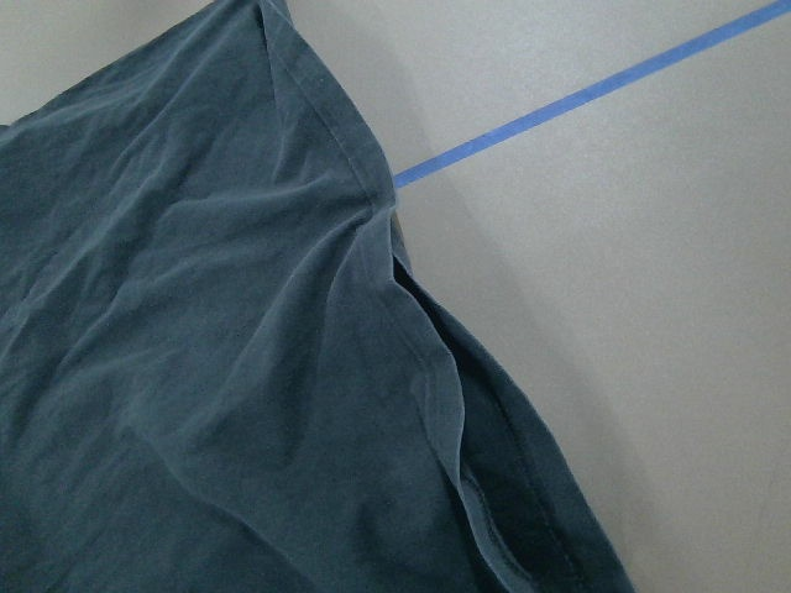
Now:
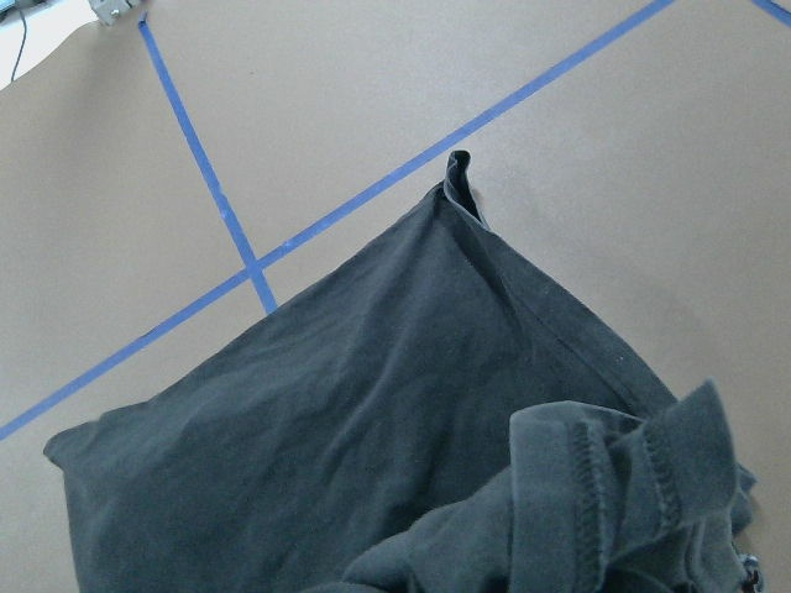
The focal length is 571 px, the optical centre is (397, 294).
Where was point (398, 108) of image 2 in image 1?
[508, 51]
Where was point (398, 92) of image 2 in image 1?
[511, 31]
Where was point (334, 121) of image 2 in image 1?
[427, 56]
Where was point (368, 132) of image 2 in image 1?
[467, 76]
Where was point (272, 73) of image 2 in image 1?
out of view
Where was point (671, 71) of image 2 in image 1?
out of view
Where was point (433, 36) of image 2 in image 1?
out of view
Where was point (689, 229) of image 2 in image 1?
out of view
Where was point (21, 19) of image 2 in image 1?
out of view
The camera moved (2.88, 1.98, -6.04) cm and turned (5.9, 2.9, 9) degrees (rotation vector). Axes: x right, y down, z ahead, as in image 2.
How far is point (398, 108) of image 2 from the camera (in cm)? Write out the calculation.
Match in image 1: (508, 51)
Lens distortion: small
Corrected for the turn = (508, 51) rotated by (-5.9, -2.9, -9) degrees = (442, 108)
Parallax in x = 442 - 398 = 44 px
Pixels from centre = 442 - 397 = 45 px
Depth = (focal length * move right - pixels from centre * move ahead) / parallax = (571 * 2.88 - 45 * (-6.04)) / 44 = (1644.48 - (-271.8)) / 44 = 1916.28 / 44 = 43.6 cm
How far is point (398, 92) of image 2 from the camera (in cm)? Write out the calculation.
Match in image 1: (511, 31)
Lens distortion: small
Corrected for the turn = (511, 31) rotated by (-5.9, -2.9, -9) degrees = (441, 89)
Parallax in x = 441 - 398 = 43 px
Pixels from centre = 441 - 397 = 44 px
Depth = (focal length * move right - pixels from centre * move ahead) / parallax = (571 * 2.88 - 44 * (-6.04)) / 43 = (1644.48 - (-265.76)) / 43 = 1910.24 / 43 = 44.4 cm
